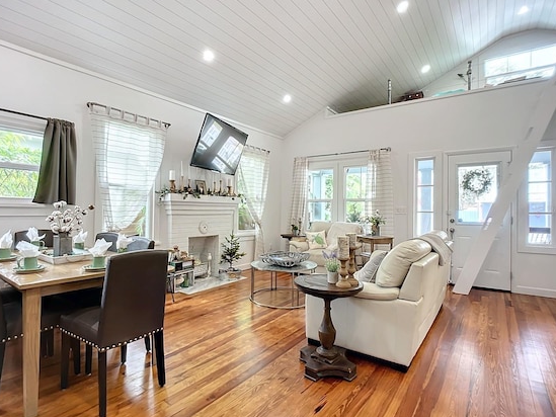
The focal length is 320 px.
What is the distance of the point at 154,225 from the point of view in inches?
174

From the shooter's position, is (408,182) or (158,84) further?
(408,182)

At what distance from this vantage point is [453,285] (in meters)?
5.16

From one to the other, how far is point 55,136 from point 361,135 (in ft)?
15.8

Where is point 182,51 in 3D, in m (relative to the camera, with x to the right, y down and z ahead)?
(-1.18, -1.94, 3.89)

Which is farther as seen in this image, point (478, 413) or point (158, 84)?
point (158, 84)

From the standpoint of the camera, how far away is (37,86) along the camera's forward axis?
323cm

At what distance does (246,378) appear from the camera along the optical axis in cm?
224

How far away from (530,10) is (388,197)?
3.54 meters

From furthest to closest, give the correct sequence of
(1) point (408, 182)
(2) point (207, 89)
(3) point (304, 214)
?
(3) point (304, 214) > (1) point (408, 182) > (2) point (207, 89)

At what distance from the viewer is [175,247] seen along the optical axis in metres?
4.48

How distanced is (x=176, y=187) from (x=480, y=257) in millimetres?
4437

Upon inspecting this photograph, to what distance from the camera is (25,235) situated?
288 centimetres

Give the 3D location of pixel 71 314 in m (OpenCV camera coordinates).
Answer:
(-1.34, 0.68, 1.99)

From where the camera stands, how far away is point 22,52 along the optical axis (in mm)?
3104

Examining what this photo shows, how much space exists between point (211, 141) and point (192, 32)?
1.56m

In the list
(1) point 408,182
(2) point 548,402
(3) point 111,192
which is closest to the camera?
(2) point 548,402

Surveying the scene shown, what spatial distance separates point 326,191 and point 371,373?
4.42 meters

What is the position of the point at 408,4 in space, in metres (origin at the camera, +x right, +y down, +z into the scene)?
(1.75, -2.75, 4.42)

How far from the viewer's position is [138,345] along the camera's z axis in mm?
2713

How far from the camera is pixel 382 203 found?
569cm

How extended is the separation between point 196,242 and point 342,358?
3.50 metres

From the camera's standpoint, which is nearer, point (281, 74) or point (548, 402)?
point (548, 402)
